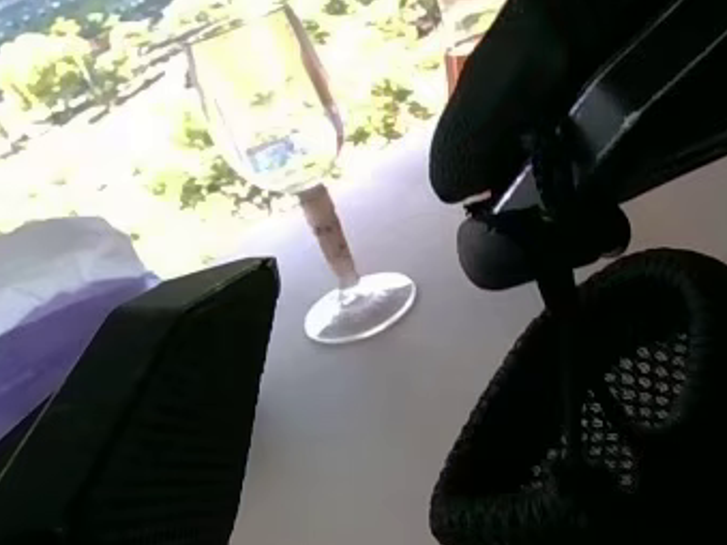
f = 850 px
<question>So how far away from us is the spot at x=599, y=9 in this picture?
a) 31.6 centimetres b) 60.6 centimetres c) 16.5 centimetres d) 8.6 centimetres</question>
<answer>d</answer>
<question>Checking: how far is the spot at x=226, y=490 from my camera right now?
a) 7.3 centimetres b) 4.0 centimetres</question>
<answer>a</answer>
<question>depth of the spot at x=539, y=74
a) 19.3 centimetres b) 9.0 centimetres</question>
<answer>b</answer>
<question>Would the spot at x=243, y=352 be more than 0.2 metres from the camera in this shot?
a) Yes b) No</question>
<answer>b</answer>
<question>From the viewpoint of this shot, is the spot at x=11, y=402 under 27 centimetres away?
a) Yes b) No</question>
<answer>b</answer>
